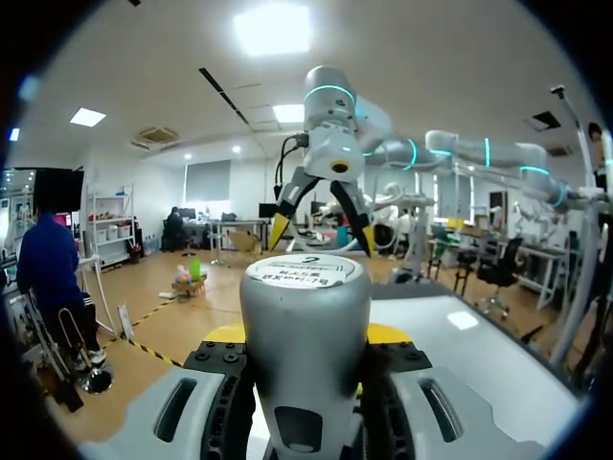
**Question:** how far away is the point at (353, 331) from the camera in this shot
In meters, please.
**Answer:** roughly 0.068 meters

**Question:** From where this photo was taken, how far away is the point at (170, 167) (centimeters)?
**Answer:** roughly 430.5 centimeters

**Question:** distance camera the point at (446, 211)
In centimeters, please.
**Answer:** roughly 412.4 centimeters

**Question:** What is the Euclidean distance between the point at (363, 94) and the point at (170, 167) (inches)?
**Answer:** roughly 196.6 inches

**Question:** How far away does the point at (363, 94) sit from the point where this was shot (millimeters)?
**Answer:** roughly 2166 millimeters

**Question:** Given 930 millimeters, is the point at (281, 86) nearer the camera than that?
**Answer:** no

